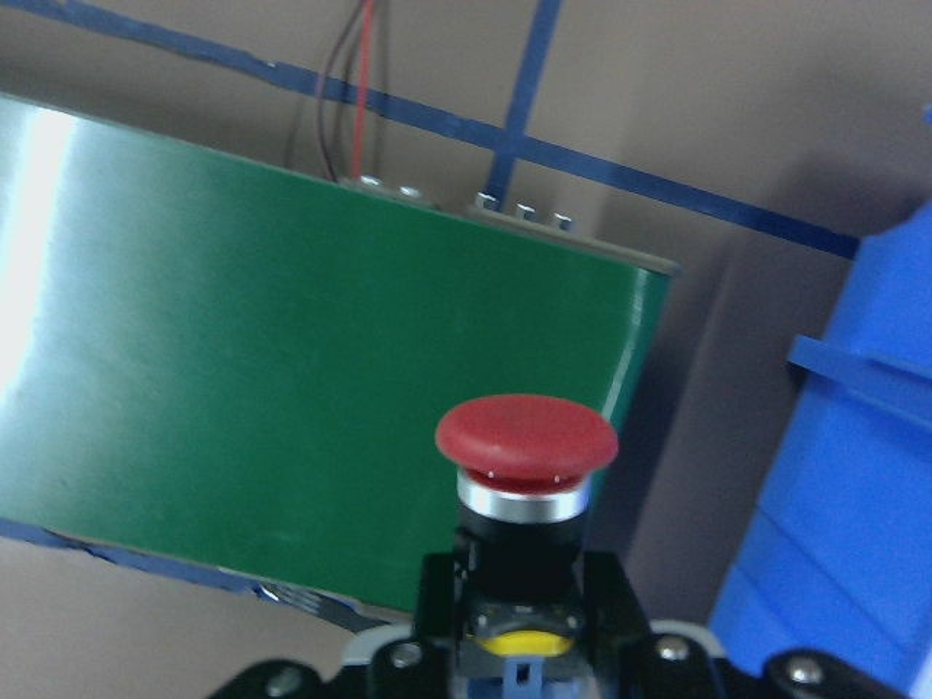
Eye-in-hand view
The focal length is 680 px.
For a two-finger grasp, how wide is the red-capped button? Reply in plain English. Something like 4 cm.
